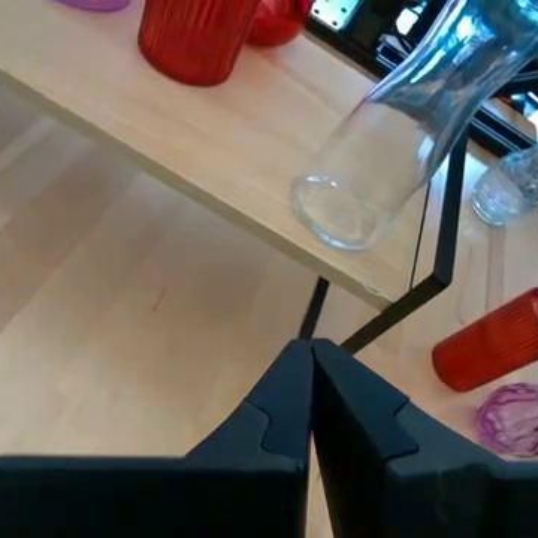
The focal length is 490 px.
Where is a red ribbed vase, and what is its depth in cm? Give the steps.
Location: (192, 35)
Endpoints: (139, 42), (242, 42)
Size in pixels = 242 - 139 = 103 px
Physical size: about 5.9 cm
Distance from the camera = focal length * physical size / size in pixels = 490 * 5.9 / 103 = 28.1 cm
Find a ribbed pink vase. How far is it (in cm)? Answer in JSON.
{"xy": [528, 416], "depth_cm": 39.1}
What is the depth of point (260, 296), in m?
0.41
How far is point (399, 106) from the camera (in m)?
0.21
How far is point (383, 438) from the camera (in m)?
0.06
